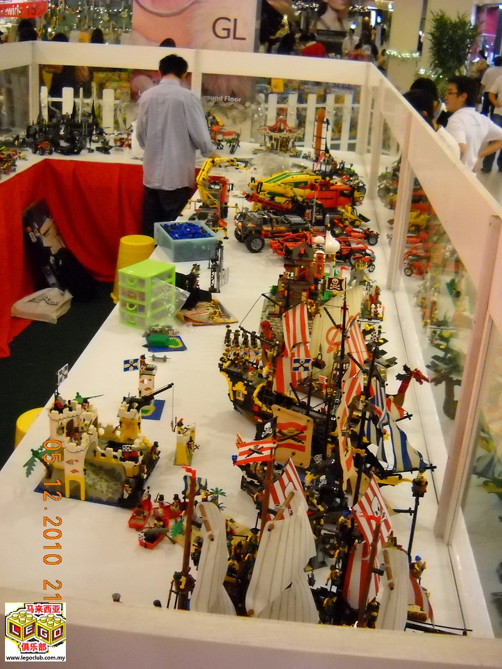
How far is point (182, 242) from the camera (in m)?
3.891
